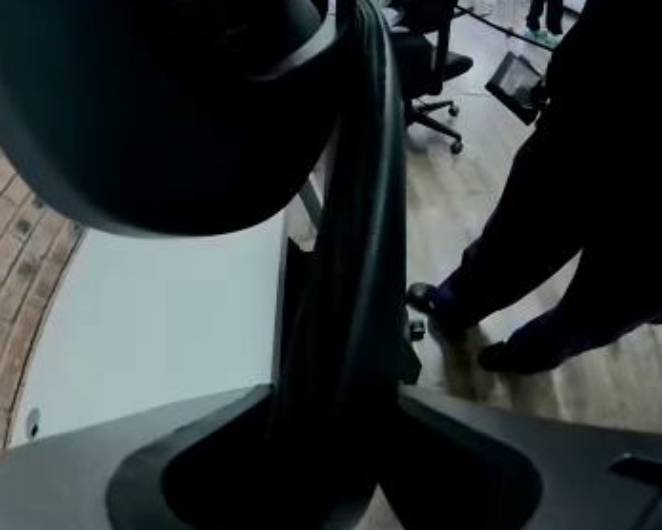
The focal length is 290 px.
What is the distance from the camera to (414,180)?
143.1cm

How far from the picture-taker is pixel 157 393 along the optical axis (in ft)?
1.13

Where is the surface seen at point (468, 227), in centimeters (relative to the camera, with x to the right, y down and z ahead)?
(60.7, -15.9, 120.1)

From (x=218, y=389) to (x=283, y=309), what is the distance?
13.0 cm

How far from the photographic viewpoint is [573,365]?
2.648 feet

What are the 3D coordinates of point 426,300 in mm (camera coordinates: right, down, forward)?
(355, 133, 1046)

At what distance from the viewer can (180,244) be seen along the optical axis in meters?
0.49

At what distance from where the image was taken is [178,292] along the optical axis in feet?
1.41

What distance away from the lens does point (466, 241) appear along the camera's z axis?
3.847 ft

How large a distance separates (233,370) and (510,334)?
38.37 inches

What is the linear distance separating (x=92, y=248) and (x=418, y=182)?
54.71 inches

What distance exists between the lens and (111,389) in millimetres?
364

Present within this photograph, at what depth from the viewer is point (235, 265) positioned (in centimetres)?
42.8

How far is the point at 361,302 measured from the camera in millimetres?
94

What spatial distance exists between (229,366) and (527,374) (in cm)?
97.0

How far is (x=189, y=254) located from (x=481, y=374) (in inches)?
37.69

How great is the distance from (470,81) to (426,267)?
5.313 feet

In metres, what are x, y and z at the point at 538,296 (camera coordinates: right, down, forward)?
(0.784, 0.127, 0.961)
